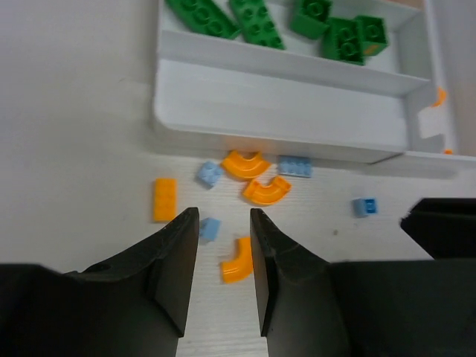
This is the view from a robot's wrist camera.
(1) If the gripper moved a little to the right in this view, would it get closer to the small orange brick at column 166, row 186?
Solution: No
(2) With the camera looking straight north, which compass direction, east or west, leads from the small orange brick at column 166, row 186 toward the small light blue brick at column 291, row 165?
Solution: East
